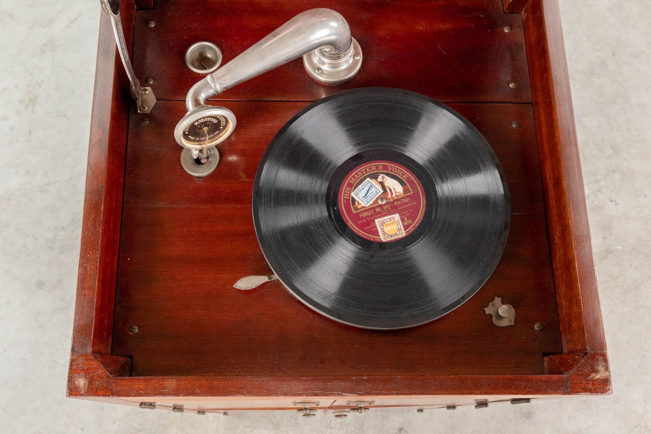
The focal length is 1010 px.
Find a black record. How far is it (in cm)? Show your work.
Pixel: (381, 209)
Edge pixels: (256, 179), (506, 236)
Span in the image = sqrt((506 - 256)^2 + (236 - 179)^2) = 256 px
True span: about 24.6 cm
Depth = focal length * true span / span in the image = 1010 * 24.6 / 256 = 97.1 cm
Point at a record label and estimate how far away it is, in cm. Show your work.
Pixel: (381, 201)
Edge pixels: (339, 190), (424, 211)
Span in the image = sqrt((424 - 339)^2 + (211 - 190)^2) = 88 px
True span: about 8.5 cm
Depth = focal length * true span / span in the image = 1010 * 8.5 / 88 = 97.6 cm
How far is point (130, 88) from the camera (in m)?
1.025
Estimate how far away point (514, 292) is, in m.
0.988
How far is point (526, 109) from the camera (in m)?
1.055
